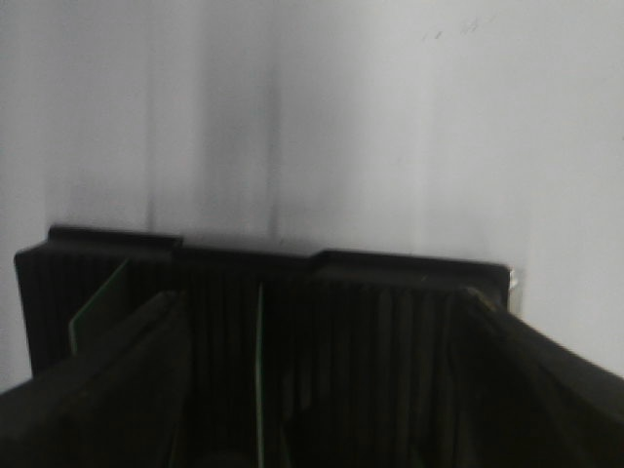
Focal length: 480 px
Operator: Given 0.16 metres, is pixel 133,75 nearer the camera than that? Reply YES or NO.
Robot: NO
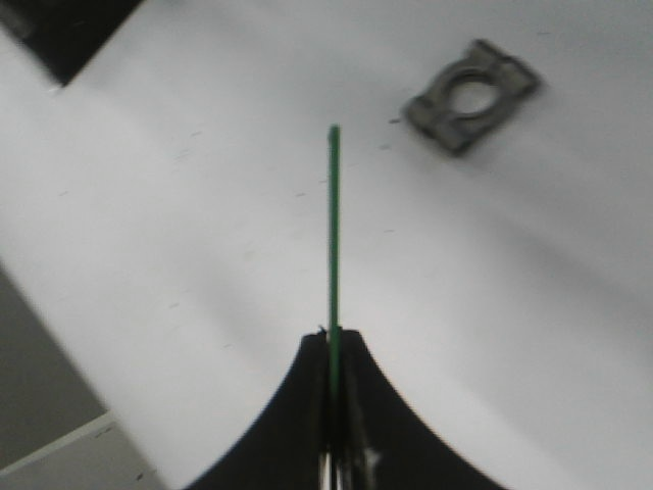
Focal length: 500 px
Operator: Given 0.54 metres, is pixel 39,121 nearer the camera than that? Reply YES or NO.
Robot: YES
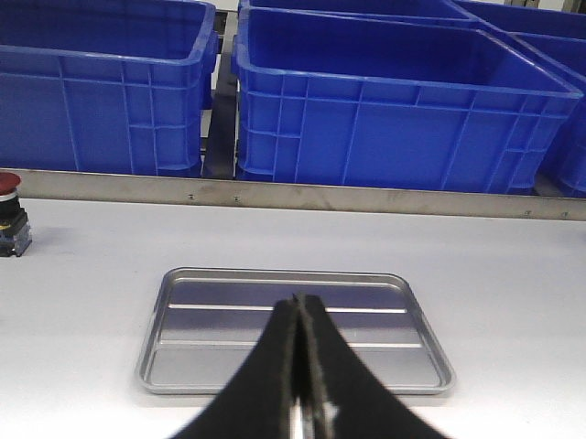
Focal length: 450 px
Operator: Given 1 metre, is pixel 202,182 nearer the camera than that? Reply YES or NO.
Robot: YES
